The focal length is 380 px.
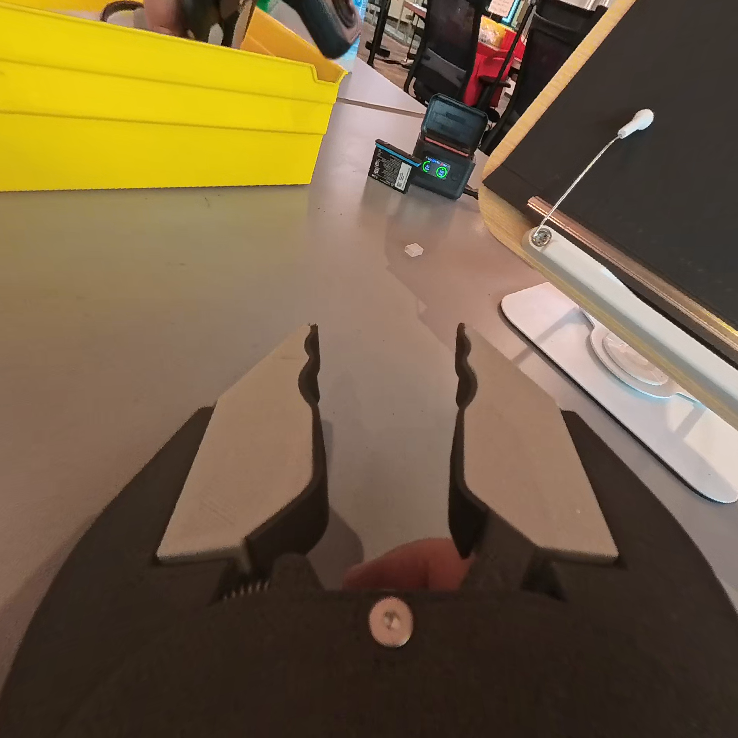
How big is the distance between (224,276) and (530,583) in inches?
10.02

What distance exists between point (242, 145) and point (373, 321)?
7.21 inches

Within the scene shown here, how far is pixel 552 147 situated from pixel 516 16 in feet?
21.74

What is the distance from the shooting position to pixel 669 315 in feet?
0.67

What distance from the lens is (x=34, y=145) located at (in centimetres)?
24.2

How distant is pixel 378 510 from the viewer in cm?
18.5

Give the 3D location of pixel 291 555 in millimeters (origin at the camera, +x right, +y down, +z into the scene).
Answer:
(-12, 30, 61)

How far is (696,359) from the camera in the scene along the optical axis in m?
0.19

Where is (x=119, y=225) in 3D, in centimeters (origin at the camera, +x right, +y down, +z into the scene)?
(-16.9, -9.9, 26.7)

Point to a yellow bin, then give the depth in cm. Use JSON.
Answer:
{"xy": [133, 106], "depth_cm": 25.1}

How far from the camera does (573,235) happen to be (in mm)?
229

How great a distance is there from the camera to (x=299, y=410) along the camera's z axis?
93 millimetres

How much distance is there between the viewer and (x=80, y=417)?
0.18 meters

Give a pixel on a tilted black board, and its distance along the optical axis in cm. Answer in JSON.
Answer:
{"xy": [718, 82], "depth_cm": 19.9}

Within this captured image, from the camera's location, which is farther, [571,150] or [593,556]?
[571,150]

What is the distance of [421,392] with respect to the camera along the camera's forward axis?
0.798 ft

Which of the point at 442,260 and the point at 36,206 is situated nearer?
the point at 36,206

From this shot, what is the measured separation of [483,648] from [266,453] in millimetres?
52

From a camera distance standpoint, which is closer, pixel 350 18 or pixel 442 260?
pixel 350 18
